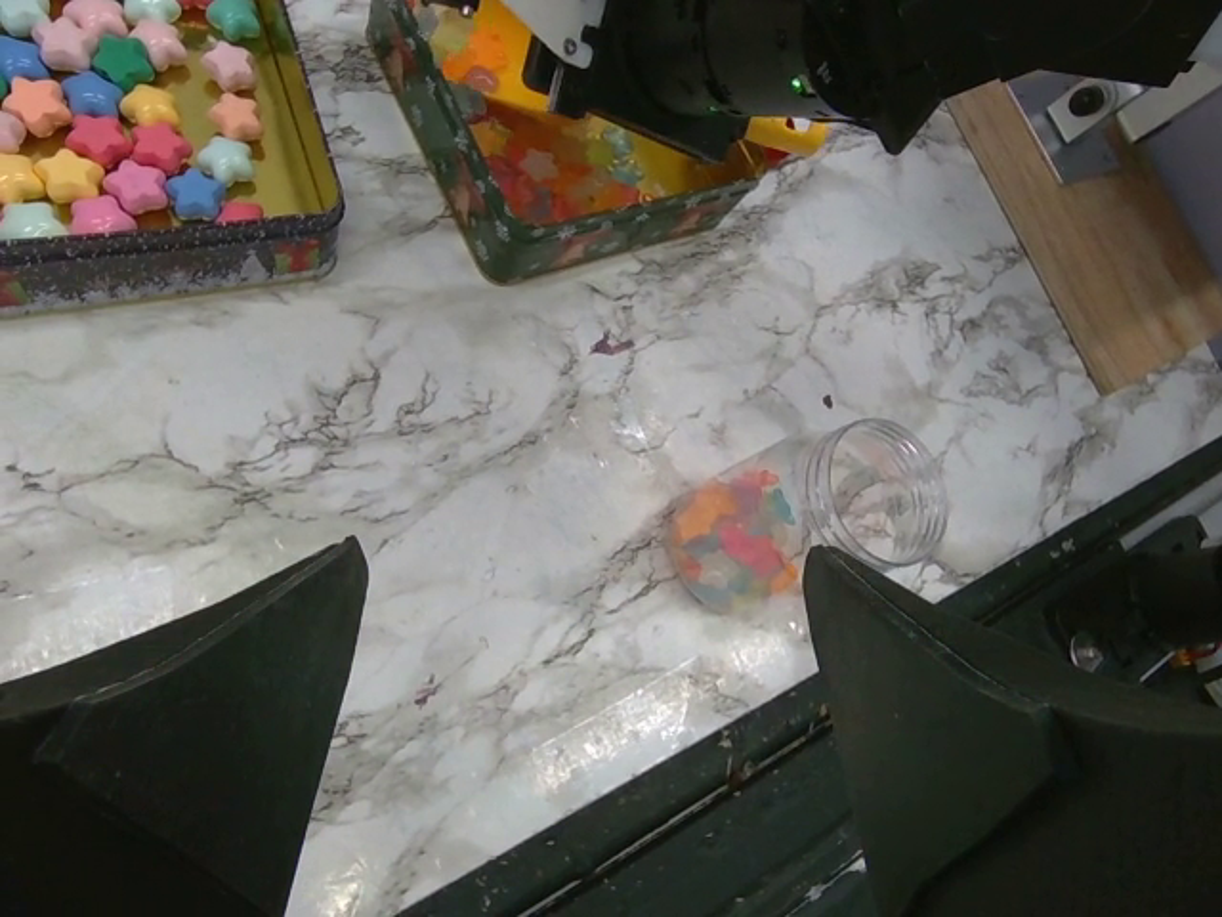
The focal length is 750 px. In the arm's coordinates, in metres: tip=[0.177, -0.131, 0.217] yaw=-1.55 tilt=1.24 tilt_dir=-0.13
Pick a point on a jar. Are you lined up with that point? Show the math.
Jar: at (860, 488)
Spot straight below the gripper: (419, 652)
Gap right in the image: about 0.255 m
Gap up in the image: about 0.106 m
Image right, in the arm's axes = (cos(yaw), sin(yaw)) = (cos(-1.55), sin(-1.55)) = (0.021, -1.000)
Image up, in the arm's axes = (-sin(yaw), cos(yaw)) = (1.000, 0.021)
Move = gap right * image right + gap up * image up = 0.255 * (0.021, -1.000) + 0.106 * (1.000, 0.021) = (0.111, -0.253) m
New position = tip + move = (0.177, -0.131) + (0.111, -0.253) = (0.288, -0.384) m
Length of the move = sqrt(0.111^2 + (-0.253)^2) = 0.276 m
Lined up (within 0.02 m)? 0.276 >= 0.02, so no
